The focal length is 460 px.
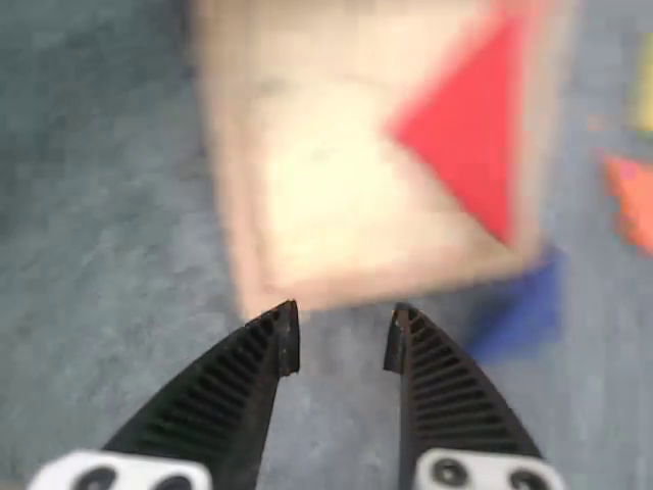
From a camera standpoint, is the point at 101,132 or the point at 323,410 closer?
the point at 101,132

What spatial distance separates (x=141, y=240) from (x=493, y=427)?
136 mm

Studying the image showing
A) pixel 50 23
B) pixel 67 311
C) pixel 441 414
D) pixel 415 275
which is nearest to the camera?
pixel 441 414

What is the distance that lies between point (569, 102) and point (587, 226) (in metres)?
0.058

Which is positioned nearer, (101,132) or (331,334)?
(101,132)

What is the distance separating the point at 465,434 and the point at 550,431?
0.193 m

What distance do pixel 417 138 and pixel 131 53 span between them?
10.7 centimetres

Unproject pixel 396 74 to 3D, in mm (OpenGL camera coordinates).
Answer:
(28, 64, -178)

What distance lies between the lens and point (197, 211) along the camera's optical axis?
17.4cm

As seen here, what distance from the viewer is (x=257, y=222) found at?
0.179 meters

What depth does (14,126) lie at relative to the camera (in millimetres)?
155

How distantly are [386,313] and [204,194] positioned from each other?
3.63 inches

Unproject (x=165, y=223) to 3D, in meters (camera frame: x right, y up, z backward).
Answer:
(-0.058, 0.007, -0.172)

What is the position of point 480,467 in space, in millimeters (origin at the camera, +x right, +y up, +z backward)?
(24, -35, -72)

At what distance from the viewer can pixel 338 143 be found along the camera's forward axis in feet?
0.589

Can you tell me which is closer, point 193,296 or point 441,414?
point 441,414

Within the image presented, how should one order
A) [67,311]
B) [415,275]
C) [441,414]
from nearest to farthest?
1. [441,414]
2. [67,311]
3. [415,275]

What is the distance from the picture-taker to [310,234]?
0.185 metres

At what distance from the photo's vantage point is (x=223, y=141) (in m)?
0.170

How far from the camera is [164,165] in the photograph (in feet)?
0.553

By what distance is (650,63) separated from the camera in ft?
0.678

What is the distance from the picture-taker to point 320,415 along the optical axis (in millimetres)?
206
